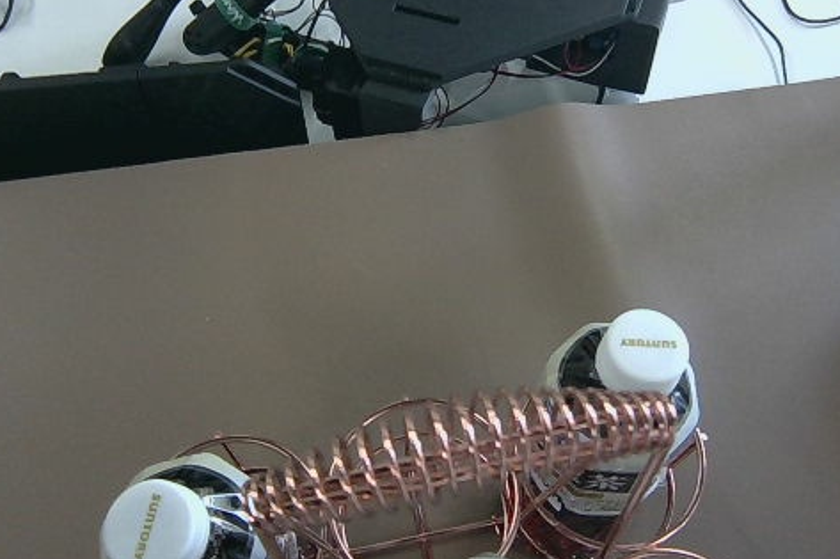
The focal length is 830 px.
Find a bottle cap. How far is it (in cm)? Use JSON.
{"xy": [155, 527], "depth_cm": 26.2}
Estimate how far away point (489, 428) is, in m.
0.22
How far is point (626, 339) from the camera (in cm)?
30.0
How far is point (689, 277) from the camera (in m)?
0.55
